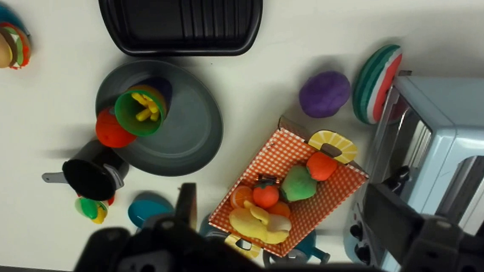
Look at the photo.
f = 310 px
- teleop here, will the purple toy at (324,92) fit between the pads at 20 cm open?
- yep
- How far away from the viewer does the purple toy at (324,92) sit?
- Seen from the camera, the purple toy at (324,92) lies at a depth of 19.4 in.
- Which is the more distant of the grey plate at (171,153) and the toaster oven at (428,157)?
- Out of the grey plate at (171,153) and the toaster oven at (428,157), the one further from the camera is the grey plate.
